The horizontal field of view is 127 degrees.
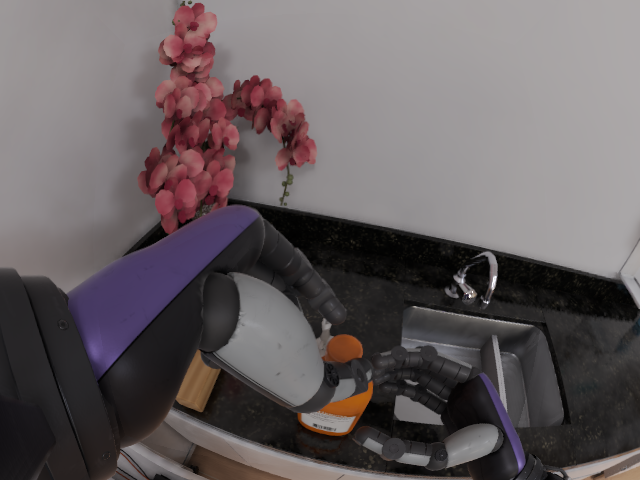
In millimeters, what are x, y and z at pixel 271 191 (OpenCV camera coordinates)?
(-137, -137, 800)

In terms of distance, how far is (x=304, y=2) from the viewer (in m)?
0.48

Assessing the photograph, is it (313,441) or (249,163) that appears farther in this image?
(249,163)

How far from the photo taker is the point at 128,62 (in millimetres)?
461

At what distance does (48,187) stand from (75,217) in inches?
3.79

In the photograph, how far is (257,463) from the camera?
0.80 meters

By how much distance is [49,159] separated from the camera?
0.35m

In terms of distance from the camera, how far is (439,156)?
2.048ft

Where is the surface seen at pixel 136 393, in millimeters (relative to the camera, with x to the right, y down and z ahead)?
(-59, 49, 70)

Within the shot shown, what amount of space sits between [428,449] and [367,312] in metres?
0.39

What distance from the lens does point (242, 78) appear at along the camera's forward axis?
2.044ft

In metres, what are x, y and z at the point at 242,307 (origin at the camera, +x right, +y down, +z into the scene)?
(-0.034, 0.030, 0.123)

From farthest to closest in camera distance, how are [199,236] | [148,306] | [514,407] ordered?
[514,407] > [199,236] > [148,306]

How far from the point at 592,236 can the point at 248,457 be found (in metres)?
1.29

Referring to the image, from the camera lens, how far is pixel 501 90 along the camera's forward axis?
49.0cm

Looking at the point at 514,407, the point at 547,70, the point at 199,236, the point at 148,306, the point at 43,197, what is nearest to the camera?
the point at 148,306

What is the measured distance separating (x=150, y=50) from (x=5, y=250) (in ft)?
1.79

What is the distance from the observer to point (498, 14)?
0.39 meters

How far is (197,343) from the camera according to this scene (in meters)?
0.11

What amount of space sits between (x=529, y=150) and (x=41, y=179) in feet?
3.40

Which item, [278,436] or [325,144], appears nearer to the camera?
[278,436]

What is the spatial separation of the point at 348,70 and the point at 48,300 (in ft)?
2.15

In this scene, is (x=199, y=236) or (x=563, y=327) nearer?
(x=199, y=236)
